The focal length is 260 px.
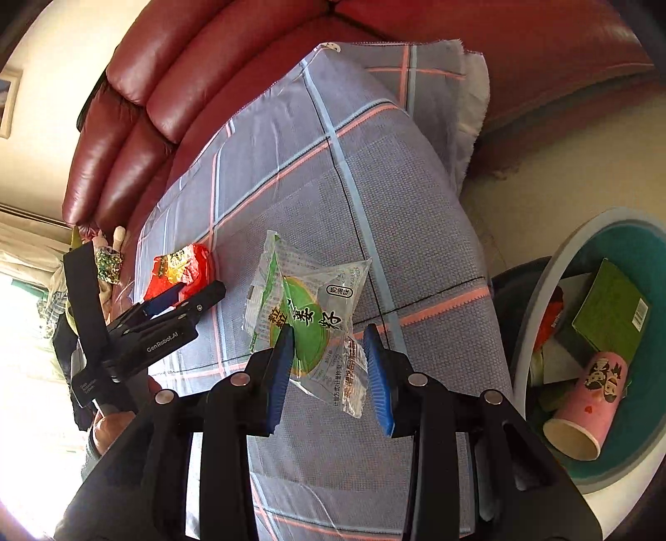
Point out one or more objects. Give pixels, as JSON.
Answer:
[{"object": "bag", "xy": [182, 271]}, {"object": "teal trash bin", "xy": [642, 413]}, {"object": "pink paper cup", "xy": [590, 395]}, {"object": "green box", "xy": [612, 312]}]

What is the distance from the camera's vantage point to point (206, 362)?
233 millimetres

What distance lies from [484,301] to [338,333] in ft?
0.251

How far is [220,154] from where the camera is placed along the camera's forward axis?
30.5 centimetres

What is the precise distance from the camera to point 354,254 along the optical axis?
0.517 feet

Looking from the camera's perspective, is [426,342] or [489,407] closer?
[489,407]

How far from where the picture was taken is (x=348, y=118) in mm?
183

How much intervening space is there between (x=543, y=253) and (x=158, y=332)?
677mm

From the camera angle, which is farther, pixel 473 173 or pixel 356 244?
pixel 473 173

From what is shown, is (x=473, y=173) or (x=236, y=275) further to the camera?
(x=473, y=173)

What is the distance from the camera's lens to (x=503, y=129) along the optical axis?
0.287 meters

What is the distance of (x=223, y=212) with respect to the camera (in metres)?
0.263

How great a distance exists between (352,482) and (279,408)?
0.362ft

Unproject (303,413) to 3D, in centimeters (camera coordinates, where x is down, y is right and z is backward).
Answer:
(10.1, -1.8, -15.7)

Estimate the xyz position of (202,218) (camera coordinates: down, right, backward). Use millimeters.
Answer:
(-63, -162, -293)

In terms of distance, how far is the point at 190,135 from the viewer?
0.604 metres

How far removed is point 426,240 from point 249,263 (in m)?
0.148

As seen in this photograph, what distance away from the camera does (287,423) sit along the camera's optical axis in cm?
16.3
